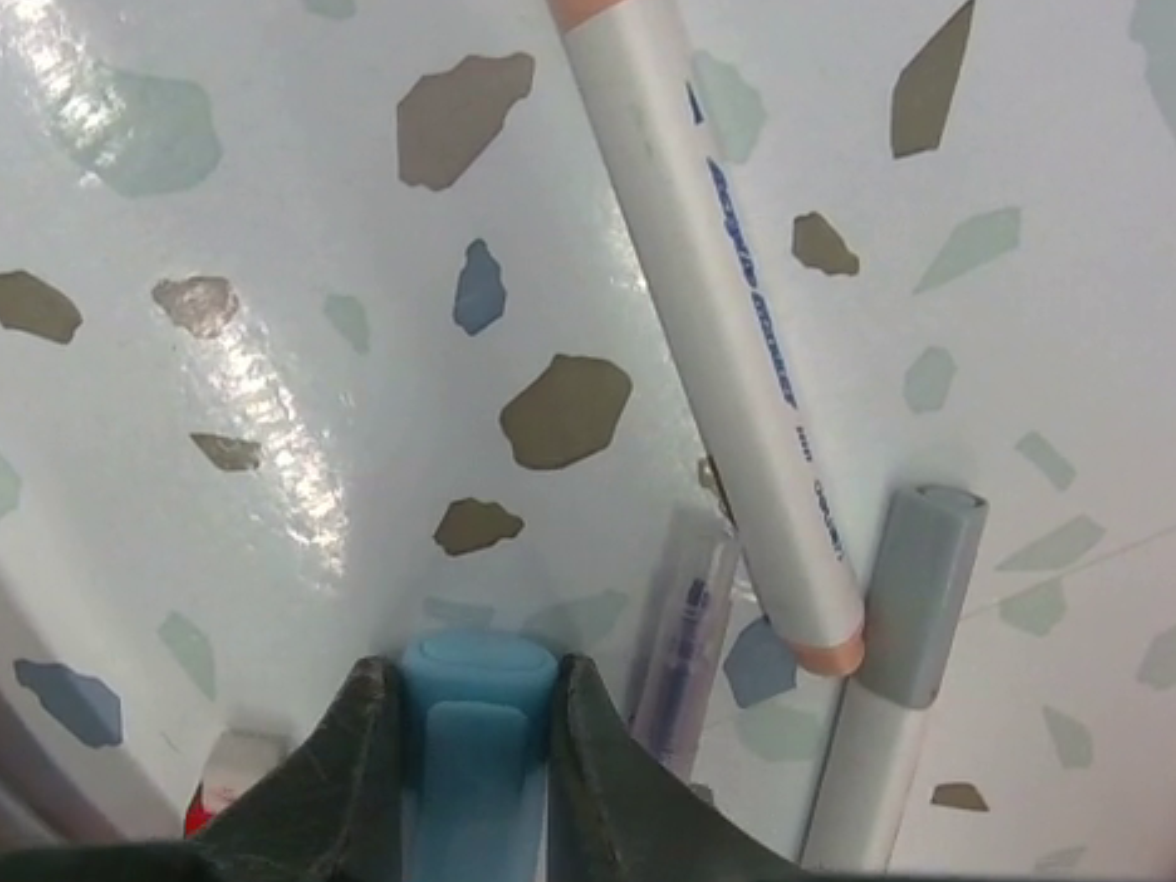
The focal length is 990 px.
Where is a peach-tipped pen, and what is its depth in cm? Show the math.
Position in the image: (704, 312)
Edges: (659, 315), (754, 282)
Apparent span = √((754 - 659)² + (315 - 282)²) = 101 px
Actual span ≈ 1.3 cm
Distance = focal length · actual span / apparent span = 990 · 1.3 / 101 = 12.7 cm
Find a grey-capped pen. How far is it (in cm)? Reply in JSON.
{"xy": [895, 667], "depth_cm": 14.4}
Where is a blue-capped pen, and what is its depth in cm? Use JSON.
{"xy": [471, 689], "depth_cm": 12.8}
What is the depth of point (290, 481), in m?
0.142
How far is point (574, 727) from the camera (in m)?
0.109
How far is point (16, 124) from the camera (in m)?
0.125
